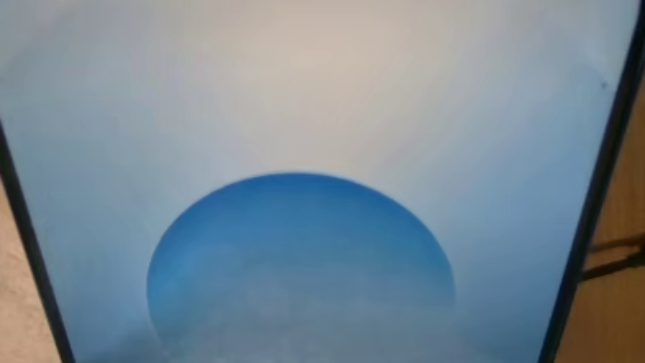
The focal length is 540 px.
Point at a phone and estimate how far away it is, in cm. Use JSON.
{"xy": [306, 105], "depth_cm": 6.0}
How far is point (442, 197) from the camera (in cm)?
6.5
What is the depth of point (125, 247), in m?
0.07
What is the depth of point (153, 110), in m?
0.06
